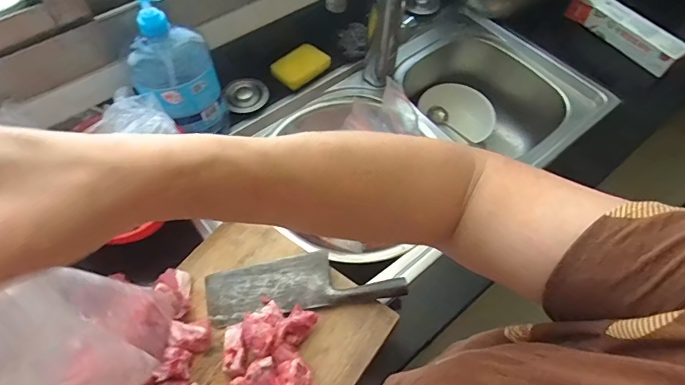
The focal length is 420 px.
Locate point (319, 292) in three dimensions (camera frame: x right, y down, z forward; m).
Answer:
(-0.031, 0.134, 0.564)

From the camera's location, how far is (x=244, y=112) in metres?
0.769

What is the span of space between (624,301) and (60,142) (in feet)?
0.894

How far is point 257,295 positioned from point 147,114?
0.275 meters

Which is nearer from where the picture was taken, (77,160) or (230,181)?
(77,160)

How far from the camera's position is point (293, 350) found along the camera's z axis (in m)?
0.520

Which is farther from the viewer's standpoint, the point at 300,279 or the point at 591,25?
the point at 591,25

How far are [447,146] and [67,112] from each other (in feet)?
1.895

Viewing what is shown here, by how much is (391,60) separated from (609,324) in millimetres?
663

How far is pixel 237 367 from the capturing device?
51.2 centimetres

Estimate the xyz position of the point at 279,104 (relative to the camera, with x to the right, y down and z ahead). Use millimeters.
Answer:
(-120, -167, 793)

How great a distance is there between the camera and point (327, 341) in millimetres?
551

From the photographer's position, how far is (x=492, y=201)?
26.8cm

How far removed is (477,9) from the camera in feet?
2.982

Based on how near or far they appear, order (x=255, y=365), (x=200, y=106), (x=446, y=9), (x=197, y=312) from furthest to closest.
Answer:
(x=446, y=9) → (x=200, y=106) → (x=197, y=312) → (x=255, y=365)

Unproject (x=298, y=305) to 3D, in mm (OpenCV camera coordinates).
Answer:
(-57, 147, 545)

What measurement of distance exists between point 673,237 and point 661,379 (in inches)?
2.75

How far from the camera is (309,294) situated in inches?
22.23

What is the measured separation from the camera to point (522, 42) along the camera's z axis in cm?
88.1

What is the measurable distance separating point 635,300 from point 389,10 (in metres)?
0.621

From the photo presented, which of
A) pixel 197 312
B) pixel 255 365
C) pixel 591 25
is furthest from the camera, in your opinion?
pixel 591 25

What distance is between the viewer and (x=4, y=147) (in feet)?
0.505
